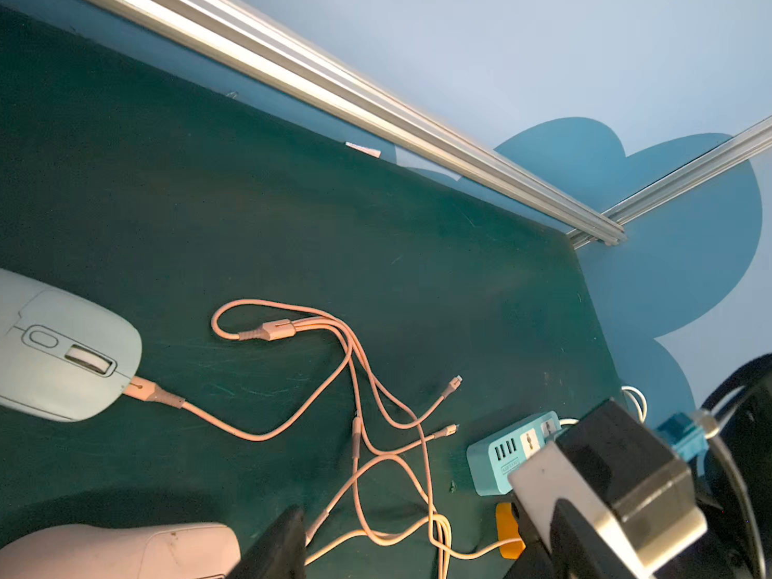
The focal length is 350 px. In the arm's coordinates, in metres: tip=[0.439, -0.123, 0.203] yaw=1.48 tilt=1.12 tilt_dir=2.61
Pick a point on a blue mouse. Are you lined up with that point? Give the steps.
Blue mouse: at (33, 343)
Spot straight below the gripper: (233, 505)
Error right in the picture ≈ -0.112 m
Error up in the picture ≈ 0.066 m
Picture right, in the arm's axes = (cos(yaw), sin(yaw)) = (cos(1.48), sin(1.48)) = (0.091, 0.996)
Picture up, in the arm's axes = (-sin(yaw), cos(yaw)) = (-0.996, 0.091)
Move = error right * picture right + error up * picture up = -0.112 * (0.091, 0.996) + 0.066 * (-0.996, 0.091) = (-0.076, -0.106) m
Goal = tip + move = (0.439, -0.123) + (-0.076, -0.106) = (0.363, -0.229) m
Distance to move = sqrt((-0.076)^2 + (-0.106)^2) = 0.130 m
Lined up (within 0.02 m)? 0.130 >= 0.02, so no
